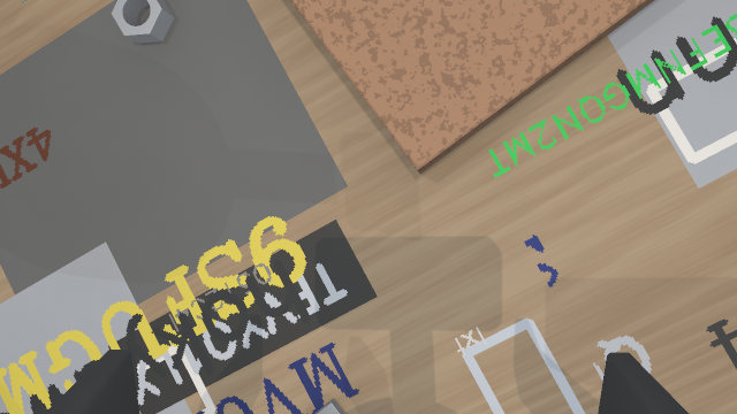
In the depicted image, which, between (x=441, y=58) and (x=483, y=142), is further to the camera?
(x=483, y=142)

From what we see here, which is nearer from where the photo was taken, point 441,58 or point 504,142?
point 441,58

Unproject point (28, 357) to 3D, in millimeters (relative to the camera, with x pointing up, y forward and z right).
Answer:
(-66, 232, -150)

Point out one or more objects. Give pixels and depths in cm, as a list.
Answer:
- nut (151, 28): 21.3 cm

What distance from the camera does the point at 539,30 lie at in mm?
178

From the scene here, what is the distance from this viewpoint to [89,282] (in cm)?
22.8

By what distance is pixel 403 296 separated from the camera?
208 mm

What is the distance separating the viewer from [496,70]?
7.10 inches

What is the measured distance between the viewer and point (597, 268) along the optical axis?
0.651 ft

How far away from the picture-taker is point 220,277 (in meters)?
0.219

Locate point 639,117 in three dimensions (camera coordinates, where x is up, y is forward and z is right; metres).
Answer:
(0.033, 0.196, 0.101)

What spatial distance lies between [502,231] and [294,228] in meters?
0.083

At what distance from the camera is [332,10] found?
18.9cm

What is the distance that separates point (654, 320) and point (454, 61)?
0.396ft

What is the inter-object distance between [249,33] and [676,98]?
16.8cm

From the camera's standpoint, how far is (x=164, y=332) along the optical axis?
0.731 feet

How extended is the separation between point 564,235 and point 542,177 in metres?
0.023
